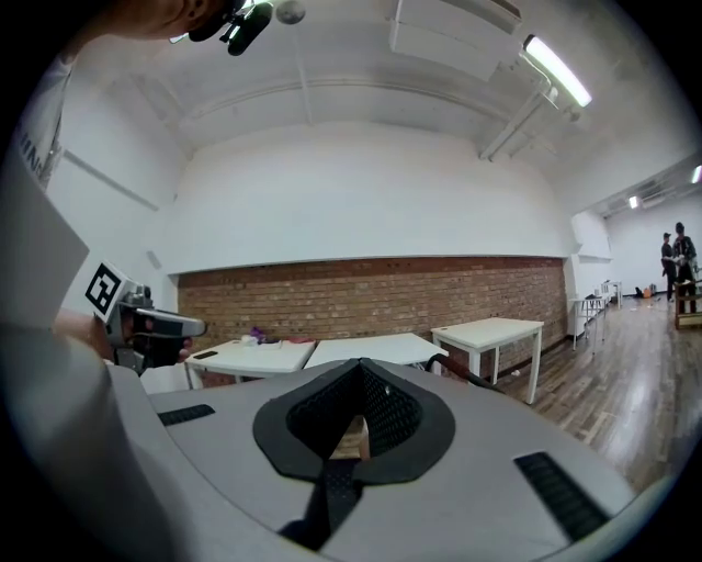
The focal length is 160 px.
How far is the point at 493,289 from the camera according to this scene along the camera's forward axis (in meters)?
1.507

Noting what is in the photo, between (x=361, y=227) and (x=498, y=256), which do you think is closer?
(x=361, y=227)

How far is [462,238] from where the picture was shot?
1.395 meters

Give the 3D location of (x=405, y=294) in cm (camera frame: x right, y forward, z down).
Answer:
(41.1, 143.9, 12.9)

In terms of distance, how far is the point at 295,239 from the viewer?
1.284 m

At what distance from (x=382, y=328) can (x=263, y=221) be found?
138.7 cm

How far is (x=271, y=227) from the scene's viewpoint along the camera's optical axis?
1277 mm

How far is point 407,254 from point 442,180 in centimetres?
94.0

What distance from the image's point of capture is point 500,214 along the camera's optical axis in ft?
4.831

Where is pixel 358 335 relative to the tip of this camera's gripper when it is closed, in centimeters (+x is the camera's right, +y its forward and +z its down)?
(0.0, 126.7, 41.8)

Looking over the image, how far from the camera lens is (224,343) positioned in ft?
3.956

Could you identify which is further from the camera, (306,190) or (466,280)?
(466,280)

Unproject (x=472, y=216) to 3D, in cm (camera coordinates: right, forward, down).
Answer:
(114.7, 143.4, -64.3)

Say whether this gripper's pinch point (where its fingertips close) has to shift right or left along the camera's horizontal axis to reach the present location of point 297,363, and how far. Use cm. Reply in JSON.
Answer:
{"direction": "left", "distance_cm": 33.0}

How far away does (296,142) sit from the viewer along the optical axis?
1.369 m

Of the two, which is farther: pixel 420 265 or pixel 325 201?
pixel 420 265

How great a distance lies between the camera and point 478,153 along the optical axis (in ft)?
5.156

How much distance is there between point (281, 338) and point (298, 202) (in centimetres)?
119.4

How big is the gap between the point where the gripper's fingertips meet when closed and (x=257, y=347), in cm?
132.7

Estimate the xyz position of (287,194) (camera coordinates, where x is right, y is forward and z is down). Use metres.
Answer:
(-0.630, 1.314, -0.758)

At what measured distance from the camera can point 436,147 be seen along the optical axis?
1.511 meters

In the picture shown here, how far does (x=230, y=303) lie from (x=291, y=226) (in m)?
0.925

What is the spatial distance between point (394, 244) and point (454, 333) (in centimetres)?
86.6

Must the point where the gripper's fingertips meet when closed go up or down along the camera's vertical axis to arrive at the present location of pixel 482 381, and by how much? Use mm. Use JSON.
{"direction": "down", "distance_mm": 239}

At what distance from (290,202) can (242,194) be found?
1.681ft
